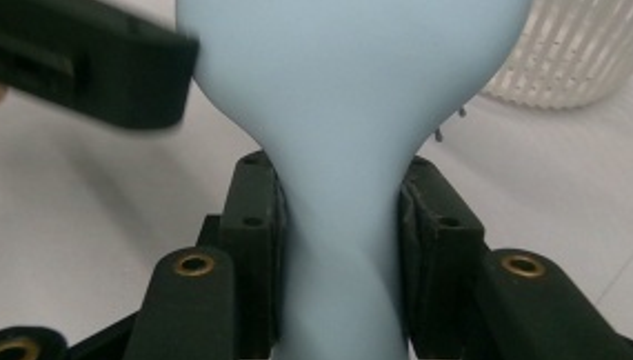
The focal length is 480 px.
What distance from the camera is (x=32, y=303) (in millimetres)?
185

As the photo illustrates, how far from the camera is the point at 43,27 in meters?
0.08

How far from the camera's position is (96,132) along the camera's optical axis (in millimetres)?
245

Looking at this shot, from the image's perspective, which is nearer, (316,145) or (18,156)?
(316,145)

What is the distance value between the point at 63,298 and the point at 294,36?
0.534 feet

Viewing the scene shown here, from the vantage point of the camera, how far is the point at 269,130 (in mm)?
87

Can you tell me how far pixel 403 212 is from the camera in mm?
90

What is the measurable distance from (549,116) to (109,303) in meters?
0.23

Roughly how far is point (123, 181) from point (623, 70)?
251 mm

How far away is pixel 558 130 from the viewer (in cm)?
25.0

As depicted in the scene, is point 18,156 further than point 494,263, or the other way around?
point 18,156

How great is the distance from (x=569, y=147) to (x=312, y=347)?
20.6cm

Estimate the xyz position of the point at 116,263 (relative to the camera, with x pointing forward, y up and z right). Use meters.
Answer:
(0.197, -0.035, -0.083)

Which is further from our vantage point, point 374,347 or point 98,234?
point 98,234

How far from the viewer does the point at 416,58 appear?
0.08 meters

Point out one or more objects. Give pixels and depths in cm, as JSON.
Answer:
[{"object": "pale blue hairbrush", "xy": [356, 78], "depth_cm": 8.1}, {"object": "white plastic basket", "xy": [614, 16], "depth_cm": 21.3}]

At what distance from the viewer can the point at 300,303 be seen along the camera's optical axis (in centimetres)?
8.6

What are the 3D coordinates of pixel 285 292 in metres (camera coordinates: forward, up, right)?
(0.087, -0.020, -0.006)
